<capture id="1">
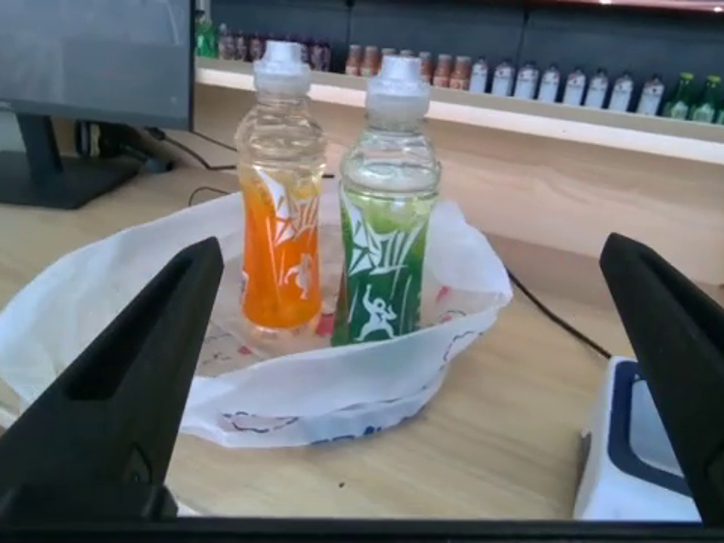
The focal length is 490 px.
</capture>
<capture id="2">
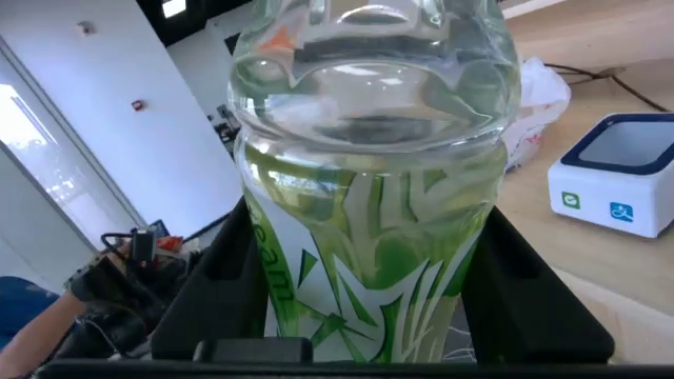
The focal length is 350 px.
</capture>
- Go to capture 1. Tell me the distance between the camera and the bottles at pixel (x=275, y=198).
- 35.9 centimetres
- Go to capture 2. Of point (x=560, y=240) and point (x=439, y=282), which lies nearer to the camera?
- Point (x=439, y=282)
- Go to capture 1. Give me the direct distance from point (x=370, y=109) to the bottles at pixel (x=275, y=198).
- 10.1 centimetres
